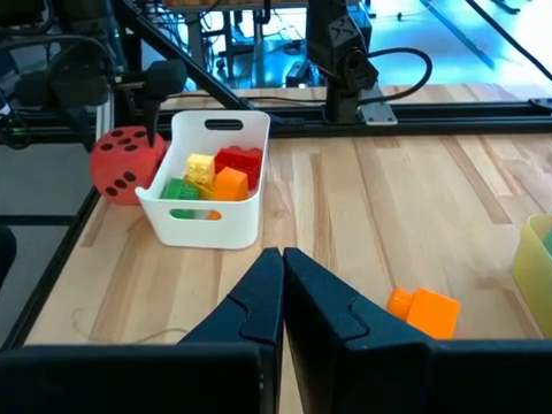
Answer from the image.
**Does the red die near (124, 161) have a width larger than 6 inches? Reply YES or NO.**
NO

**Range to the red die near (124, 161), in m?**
0.47 meters

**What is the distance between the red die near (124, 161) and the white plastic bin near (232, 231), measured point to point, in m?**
0.17 meters

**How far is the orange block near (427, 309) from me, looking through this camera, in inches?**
13 inches

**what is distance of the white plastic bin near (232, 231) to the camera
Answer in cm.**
42 centimeters

